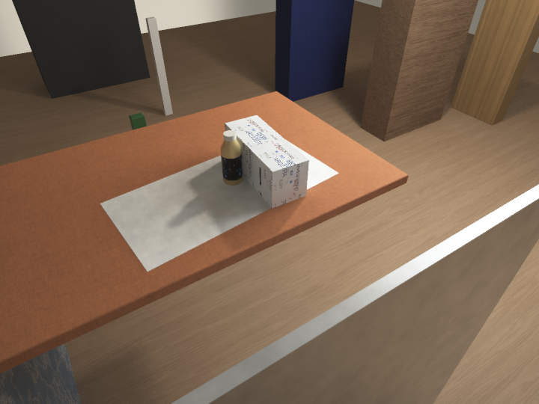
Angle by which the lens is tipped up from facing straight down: 50°
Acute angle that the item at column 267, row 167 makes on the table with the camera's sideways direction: 61°
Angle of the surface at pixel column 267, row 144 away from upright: 90°
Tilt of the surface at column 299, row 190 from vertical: 0°
